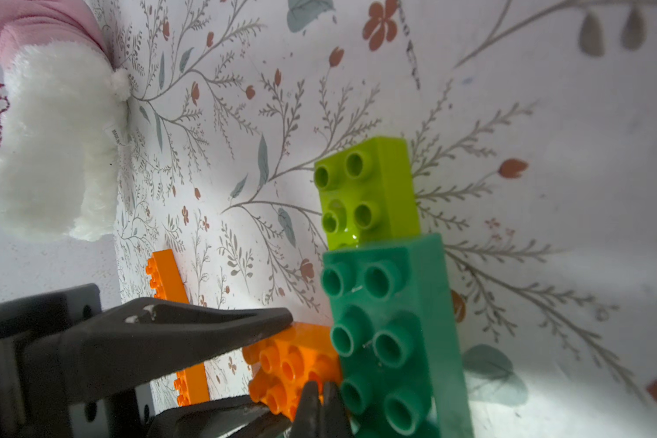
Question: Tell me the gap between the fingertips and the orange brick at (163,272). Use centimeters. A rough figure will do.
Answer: about 27cm

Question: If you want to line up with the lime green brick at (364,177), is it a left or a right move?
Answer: right

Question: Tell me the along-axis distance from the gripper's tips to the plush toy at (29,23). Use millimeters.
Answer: about 292mm

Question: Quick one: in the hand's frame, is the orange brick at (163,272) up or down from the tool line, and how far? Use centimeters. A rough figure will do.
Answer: 8cm down

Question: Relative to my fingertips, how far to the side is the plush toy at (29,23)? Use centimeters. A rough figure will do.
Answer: 30cm left

